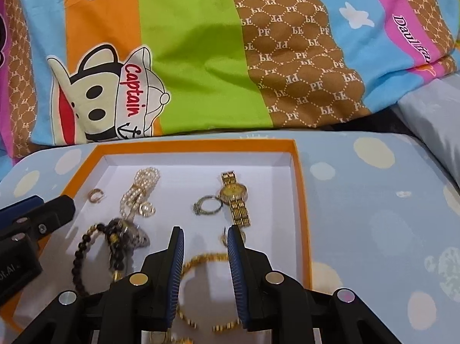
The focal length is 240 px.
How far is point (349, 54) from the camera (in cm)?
25.6
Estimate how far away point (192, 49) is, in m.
0.302
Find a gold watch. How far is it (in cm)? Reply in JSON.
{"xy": [234, 194], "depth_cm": 19.1}
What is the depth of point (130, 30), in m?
0.298
